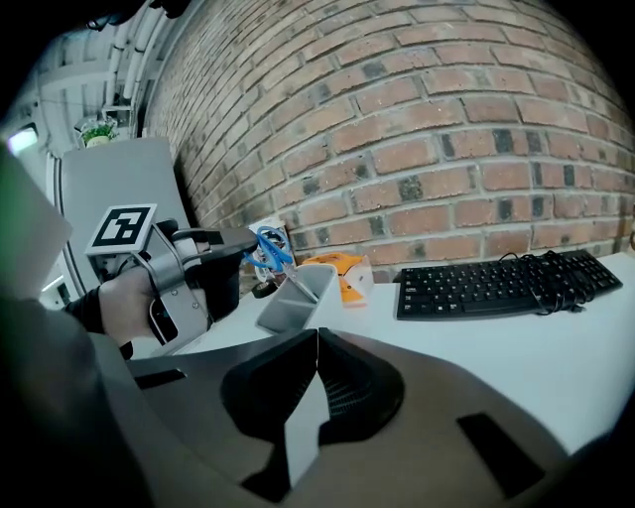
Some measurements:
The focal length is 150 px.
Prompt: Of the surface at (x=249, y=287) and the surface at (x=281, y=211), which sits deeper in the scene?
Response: the surface at (x=249, y=287)

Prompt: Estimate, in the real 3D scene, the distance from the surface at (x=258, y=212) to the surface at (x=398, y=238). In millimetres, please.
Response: 357 millimeters

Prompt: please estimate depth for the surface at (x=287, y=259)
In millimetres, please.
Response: 218 millimeters

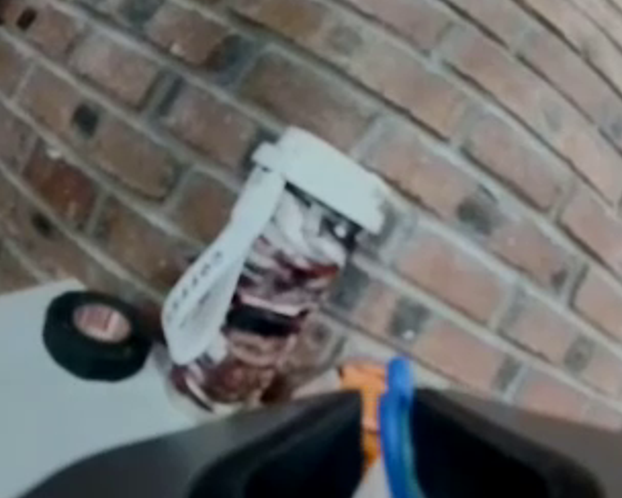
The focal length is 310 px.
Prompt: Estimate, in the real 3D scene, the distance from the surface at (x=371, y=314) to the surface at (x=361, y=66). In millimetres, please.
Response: 205 millimeters

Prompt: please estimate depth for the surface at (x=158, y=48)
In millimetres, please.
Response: 241 millimeters

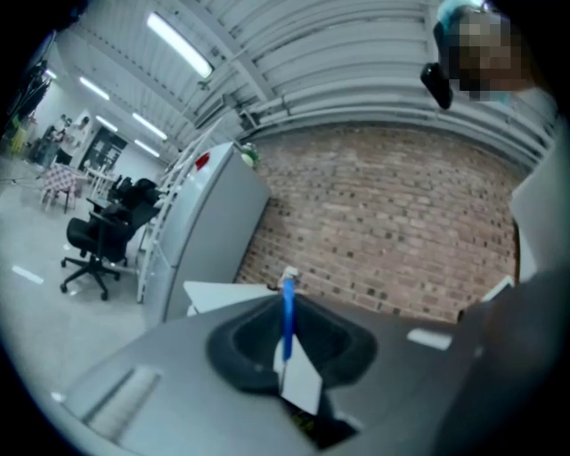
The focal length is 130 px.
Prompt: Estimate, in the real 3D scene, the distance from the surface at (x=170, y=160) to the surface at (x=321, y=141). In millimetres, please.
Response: 4907 millimeters

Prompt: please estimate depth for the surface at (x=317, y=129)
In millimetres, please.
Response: 1309 millimeters

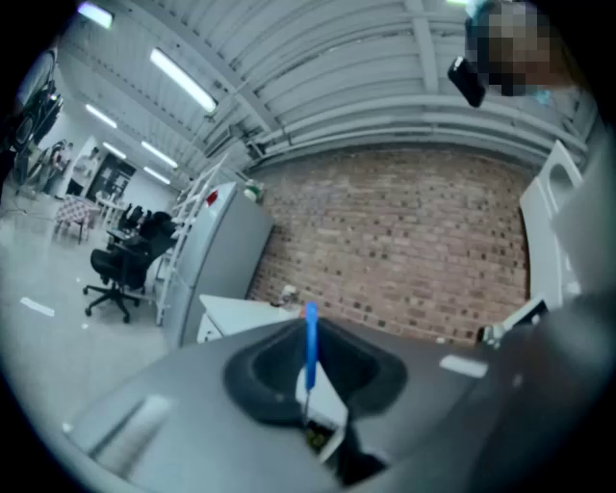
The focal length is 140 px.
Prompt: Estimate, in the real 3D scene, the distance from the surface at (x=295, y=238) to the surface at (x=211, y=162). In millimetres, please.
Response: 3006 millimeters

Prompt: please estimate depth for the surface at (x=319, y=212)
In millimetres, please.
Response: 1267 millimeters

